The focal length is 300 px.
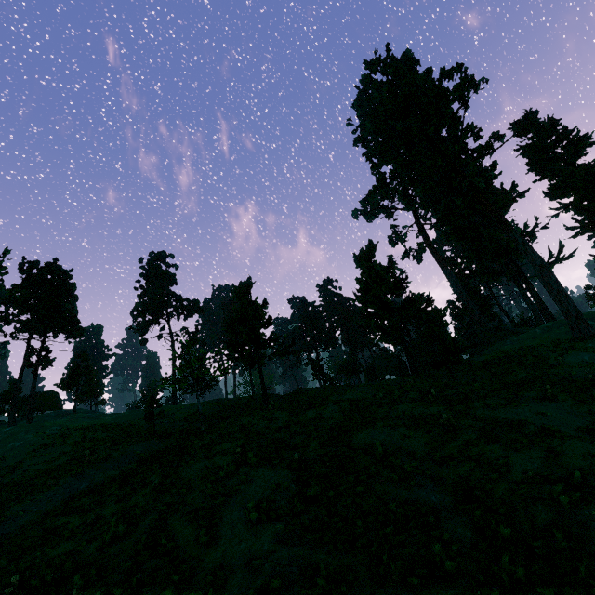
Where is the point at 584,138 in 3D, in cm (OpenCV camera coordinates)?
(5031, -2781, 5219)

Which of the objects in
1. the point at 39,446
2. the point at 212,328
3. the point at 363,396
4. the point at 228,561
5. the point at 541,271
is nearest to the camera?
the point at 228,561

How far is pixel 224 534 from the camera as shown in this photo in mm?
9367

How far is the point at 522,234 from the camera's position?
2096 inches

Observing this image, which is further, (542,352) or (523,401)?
(542,352)

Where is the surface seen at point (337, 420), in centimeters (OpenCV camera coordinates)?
(226, 704, 1700)

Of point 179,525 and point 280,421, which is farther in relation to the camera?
point 280,421

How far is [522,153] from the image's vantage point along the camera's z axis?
56.7m

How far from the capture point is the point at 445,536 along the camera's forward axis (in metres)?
7.20

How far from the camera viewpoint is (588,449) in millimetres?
10219

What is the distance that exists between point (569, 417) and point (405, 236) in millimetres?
47377

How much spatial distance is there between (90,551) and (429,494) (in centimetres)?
1115

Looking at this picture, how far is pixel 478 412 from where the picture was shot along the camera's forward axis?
14594mm

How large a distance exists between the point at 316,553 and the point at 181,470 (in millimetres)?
8507

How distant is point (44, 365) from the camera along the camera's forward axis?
1699 inches

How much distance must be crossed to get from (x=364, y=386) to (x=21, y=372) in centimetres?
4553

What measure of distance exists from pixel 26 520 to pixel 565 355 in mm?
35473

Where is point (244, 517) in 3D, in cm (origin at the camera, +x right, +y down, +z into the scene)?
(-175, 721, 975)

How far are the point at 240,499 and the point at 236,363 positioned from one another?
225ft

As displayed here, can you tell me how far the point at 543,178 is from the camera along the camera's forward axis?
5466cm

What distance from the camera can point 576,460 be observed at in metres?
9.72

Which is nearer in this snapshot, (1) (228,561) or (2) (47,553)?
(1) (228,561)

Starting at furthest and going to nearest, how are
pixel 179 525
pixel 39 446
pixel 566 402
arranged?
pixel 39 446
pixel 566 402
pixel 179 525
